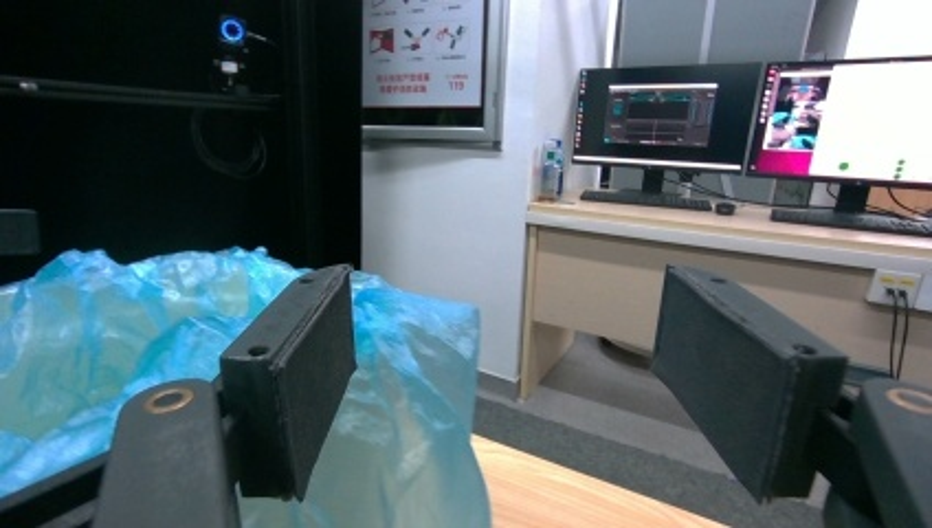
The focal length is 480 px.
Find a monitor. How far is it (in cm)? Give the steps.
Position in the image: (664, 115)
Opposite edges: (577, 127), (748, 127)
Size in the image = 748 - 577 = 171 px
Actual size ~ 57.5 cm
Depth = focal length * actual size / size in the image = 480 * 57.5 / 171 = 161.4 cm
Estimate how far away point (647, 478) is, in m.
1.38
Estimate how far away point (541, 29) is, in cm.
147.1
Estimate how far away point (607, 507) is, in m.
0.50
